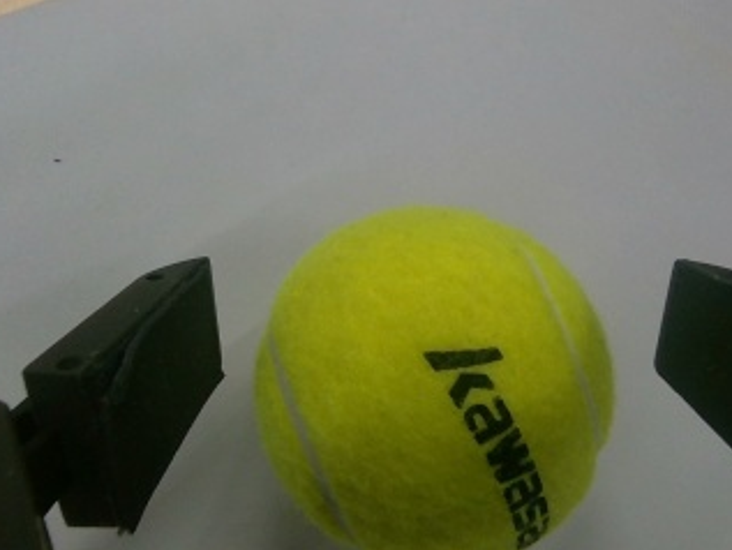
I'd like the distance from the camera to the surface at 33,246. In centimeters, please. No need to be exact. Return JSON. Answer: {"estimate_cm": 13}
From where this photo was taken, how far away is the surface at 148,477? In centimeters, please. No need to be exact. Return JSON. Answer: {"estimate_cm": 7}
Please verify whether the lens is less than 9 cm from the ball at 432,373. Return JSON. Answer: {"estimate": true}
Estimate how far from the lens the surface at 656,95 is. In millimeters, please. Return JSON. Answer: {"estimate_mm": 194}
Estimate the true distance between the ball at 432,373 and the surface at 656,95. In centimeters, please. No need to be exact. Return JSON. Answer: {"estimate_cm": 19}
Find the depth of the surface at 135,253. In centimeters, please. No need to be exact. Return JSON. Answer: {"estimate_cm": 13}
